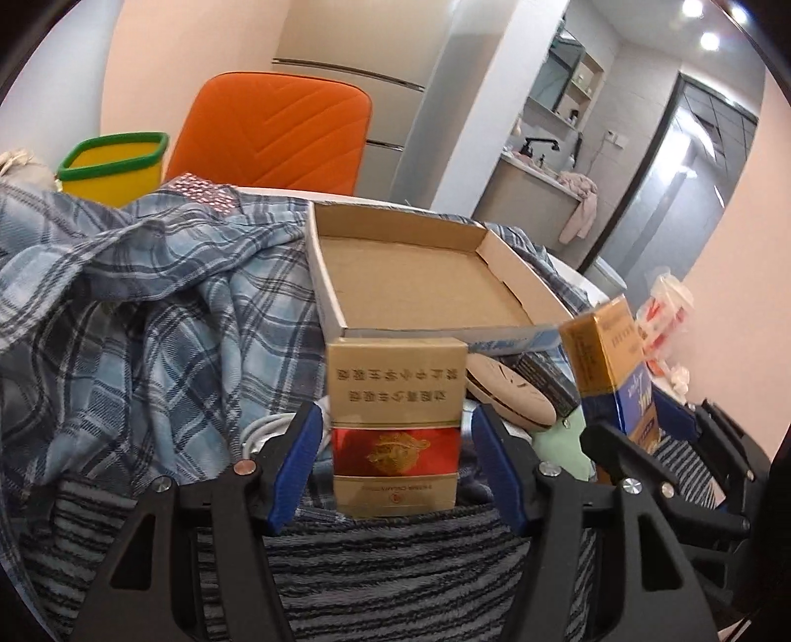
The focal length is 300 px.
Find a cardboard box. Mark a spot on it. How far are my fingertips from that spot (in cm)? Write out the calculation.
Where the fingertips would meet: pixel (393, 408), depth ≈ 13.1 cm
Cardboard box: pixel (396, 393), depth ≈ 11.7 cm
Ahead = object depth − fingertip depth = 11.7 − 13.1 = -1.4 cm
Right of the fingertips ≈ 0.1 cm
Down from the fingertips ≈ -1.0 cm
Total distance = √(ahead² + right² + down²) = √((-1.4)² + 0.1² + (-1.0)²) = 1.7 cm
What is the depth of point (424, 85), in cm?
79.9
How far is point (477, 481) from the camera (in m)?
0.15
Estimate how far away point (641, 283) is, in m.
2.48
